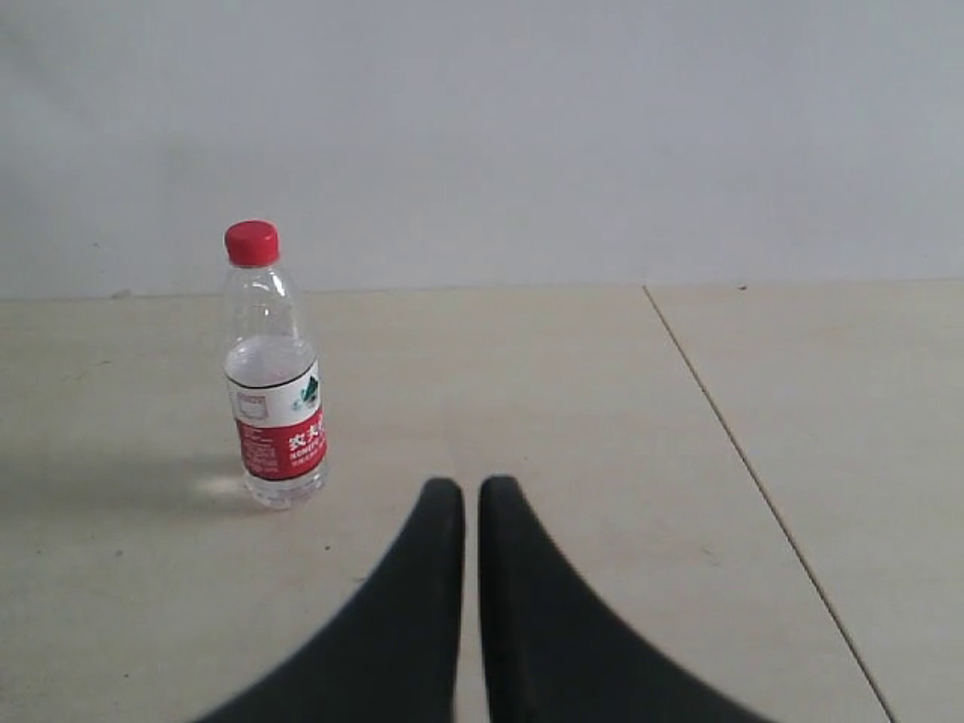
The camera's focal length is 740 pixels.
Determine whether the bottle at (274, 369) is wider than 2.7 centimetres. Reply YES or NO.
YES
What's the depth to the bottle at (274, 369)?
Depth: 51.6 centimetres.
